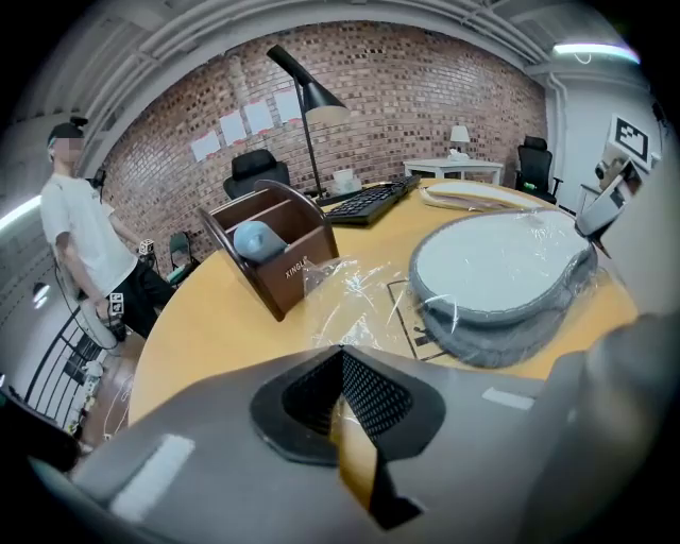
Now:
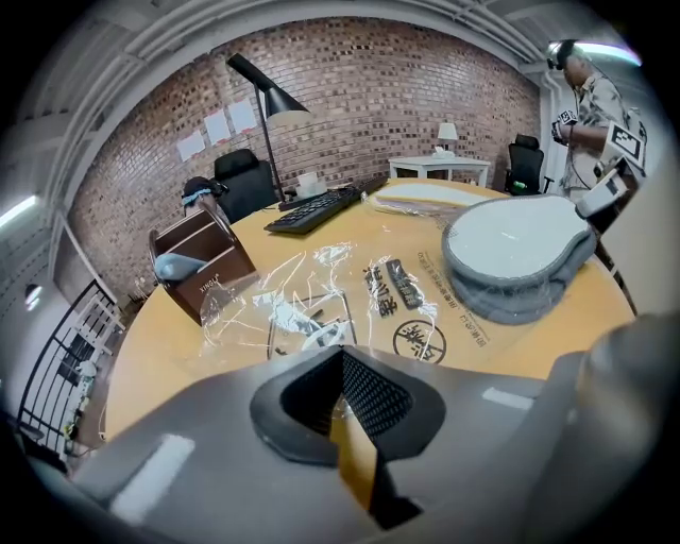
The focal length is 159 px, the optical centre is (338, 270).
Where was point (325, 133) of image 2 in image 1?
[341, 135]
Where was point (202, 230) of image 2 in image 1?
[274, 208]
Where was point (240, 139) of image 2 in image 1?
[256, 140]
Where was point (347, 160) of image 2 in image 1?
[364, 163]
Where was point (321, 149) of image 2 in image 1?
[337, 151]
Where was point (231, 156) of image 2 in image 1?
[248, 156]
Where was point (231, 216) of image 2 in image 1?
hidden
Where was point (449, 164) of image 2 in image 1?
[463, 166]
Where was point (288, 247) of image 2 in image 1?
[355, 236]
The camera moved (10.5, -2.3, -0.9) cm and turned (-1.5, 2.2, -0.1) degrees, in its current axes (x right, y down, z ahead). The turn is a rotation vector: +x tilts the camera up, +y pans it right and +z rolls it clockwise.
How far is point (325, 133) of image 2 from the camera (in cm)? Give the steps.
Match in image 1: (341, 135)
Lens distortion: too large to triangulate
Depth: about 120.1 cm
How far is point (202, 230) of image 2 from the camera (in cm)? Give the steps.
Match in image 1: (274, 208)
Lens distortion: too large to triangulate
Depth: about 17.1 cm
